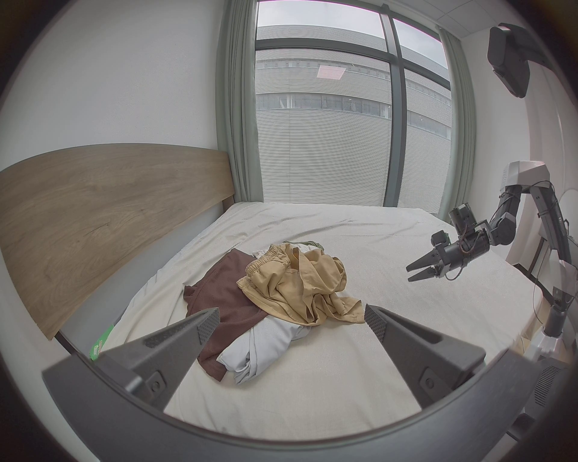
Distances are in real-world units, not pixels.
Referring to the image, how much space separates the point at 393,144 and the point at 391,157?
0.133 metres

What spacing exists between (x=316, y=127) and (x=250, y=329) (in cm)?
158.7

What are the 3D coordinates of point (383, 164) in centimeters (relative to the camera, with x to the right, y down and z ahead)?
(98.5, -69.0, 140.3)

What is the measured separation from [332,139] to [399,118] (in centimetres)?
73.1

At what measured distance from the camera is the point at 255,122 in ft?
3.693

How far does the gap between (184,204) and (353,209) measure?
1212mm

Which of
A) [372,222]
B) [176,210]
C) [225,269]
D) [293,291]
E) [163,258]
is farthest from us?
[372,222]

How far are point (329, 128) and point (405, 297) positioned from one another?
1481 millimetres

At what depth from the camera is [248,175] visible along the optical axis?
4.285 feet

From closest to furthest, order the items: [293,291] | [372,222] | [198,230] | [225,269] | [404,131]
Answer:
[293,291] < [225,269] < [198,230] < [372,222] < [404,131]

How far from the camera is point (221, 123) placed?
1.118 m

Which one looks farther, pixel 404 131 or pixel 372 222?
pixel 404 131

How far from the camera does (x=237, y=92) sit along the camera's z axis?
978 mm

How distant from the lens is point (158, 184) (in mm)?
517

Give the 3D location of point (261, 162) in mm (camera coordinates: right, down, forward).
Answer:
(-263, -653, 1401)

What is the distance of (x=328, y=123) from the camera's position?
4.179 ft

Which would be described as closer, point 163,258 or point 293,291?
point 293,291

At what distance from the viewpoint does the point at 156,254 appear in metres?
0.521

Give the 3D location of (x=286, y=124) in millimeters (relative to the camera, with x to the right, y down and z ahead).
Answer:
(-22, -998, 1279)

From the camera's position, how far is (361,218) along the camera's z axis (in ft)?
3.410

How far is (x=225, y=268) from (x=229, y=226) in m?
0.474

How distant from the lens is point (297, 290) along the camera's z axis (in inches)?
14.05

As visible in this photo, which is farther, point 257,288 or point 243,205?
point 243,205
